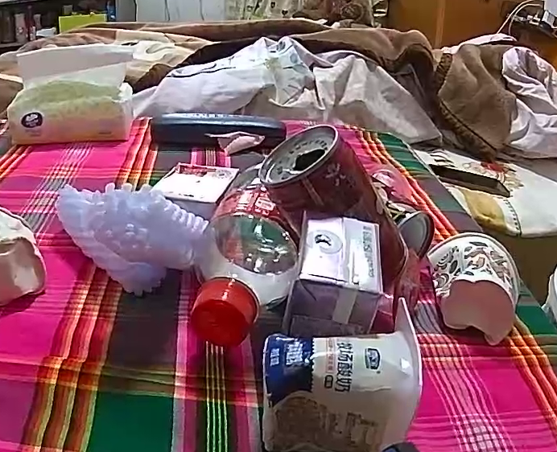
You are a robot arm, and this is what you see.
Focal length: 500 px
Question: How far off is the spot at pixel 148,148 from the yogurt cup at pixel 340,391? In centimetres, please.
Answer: approx. 40.2 cm

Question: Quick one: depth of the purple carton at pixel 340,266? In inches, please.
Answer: approx. 8.0 in

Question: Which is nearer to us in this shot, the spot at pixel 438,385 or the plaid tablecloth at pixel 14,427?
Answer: the plaid tablecloth at pixel 14,427

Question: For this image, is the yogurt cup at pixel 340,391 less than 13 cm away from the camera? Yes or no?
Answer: no

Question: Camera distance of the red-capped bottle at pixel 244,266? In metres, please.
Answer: approx. 0.244 m

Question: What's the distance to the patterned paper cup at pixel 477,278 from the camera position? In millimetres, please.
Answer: approx. 280 mm

